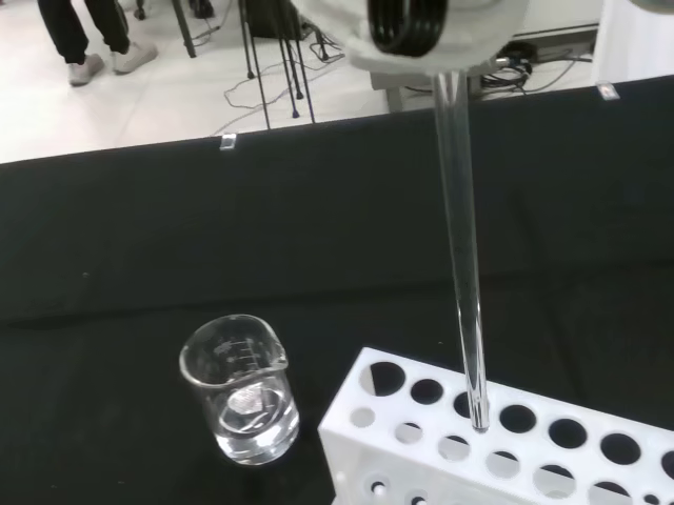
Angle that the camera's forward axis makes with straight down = 51°
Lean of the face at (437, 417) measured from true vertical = 89°
